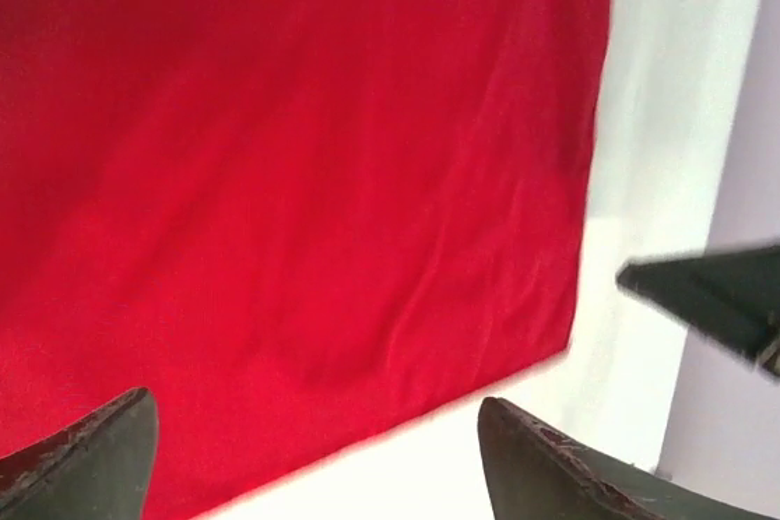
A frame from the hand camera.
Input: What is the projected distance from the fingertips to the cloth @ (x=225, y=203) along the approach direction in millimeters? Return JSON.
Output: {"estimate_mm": 121}
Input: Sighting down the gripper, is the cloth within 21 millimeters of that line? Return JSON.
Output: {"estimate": false}
